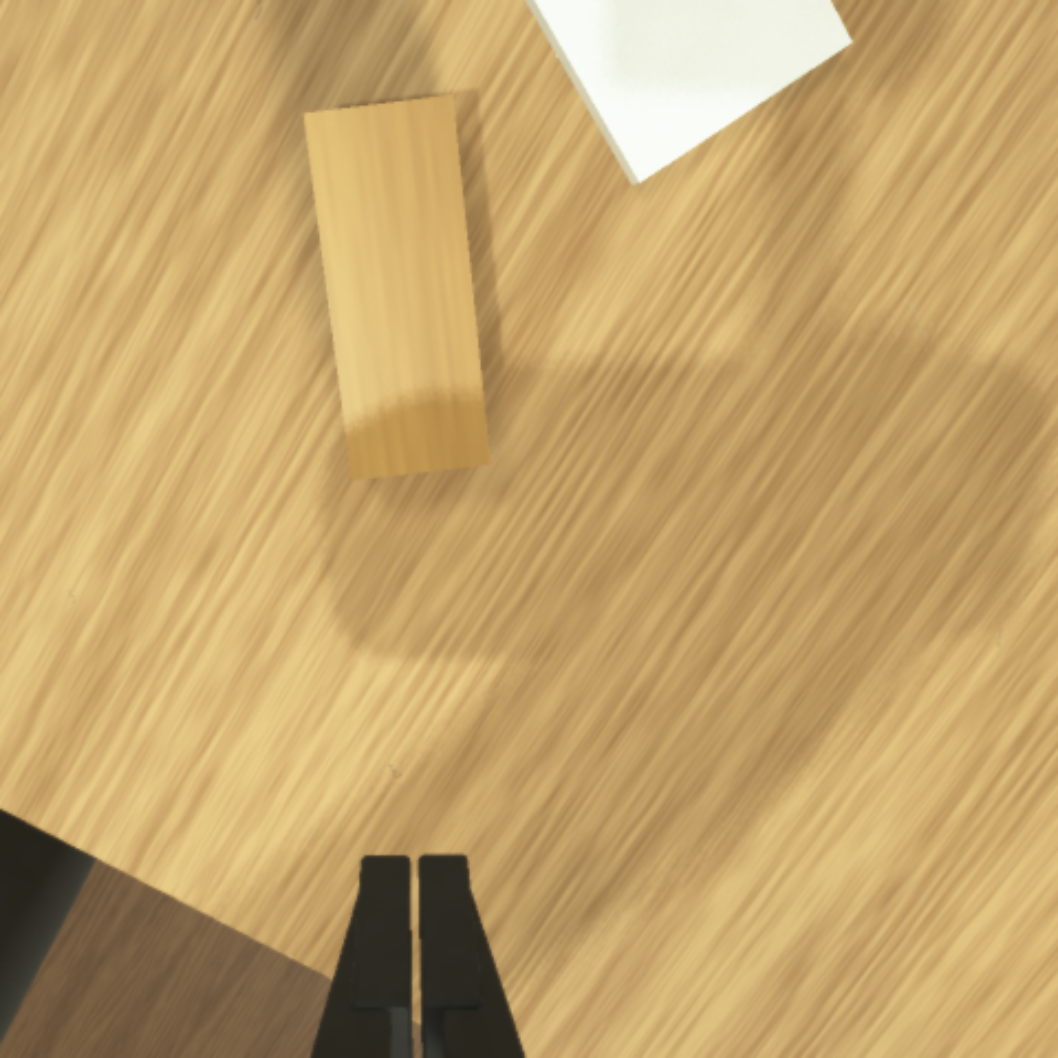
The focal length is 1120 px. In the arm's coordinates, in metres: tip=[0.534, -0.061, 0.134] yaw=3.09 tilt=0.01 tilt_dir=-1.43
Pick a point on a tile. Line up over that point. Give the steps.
Tile: at (682, 65)
Where the gripper would land: (411, 606)
Error right in the picture ≈ 0.063 m
Error up in the picture ≈ 0.128 m
Picture right, in the arm's axes = (cos(yaw), sin(yaw)) = (cos(3.09), sin(3.09)) = (-0.999, 0.052)
Picture up, in the arm's axes = (-sin(yaw), cos(yaw)) = (-0.052, -0.999)
Move = error right × picture right + error up × picture up = 0.063 × (-0.999, 0.052) + 0.128 × (-0.052, -0.999) = (-0.070, -0.125) m
Goal = tip + move = (0.534, -0.061) + (-0.070, -0.125) = (0.464, -0.186) m
Distance to move = √((-0.070)² + (-0.125)²) = 0.143 m
Already lined up (within 0.02 m)? 0.143 ≥ 0.02, so no
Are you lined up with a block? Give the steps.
Block: at (400, 285)
Where the gripper would land: (411, 606)
Error right in the picture ≈ -0.001 m
Error up in the picture ≈ 0.082 m
Picture right, in the arm's axes = (cos(yaw), sin(yaw)) = (cos(3.09), sin(3.09)) = (-0.999, 0.052)
Picture up, in the arm's axes = (-sin(yaw), cos(yaw)) = (-0.052, -0.999)
Move = error right × picture right + error up × picture up = -0.001 × (-0.999, 0.052) + 0.082 × (-0.052, -0.999) = (-0.003, -0.082) m
Goal = tip + move = (0.534, -0.061) + (-0.003, -0.082) = (0.531, -0.143) m
Distance to move = √((-0.003)² + (-0.082)²) = 0.082 m
Lined up (within 0.02 m)? 0.082 ≥ 0.02, so no
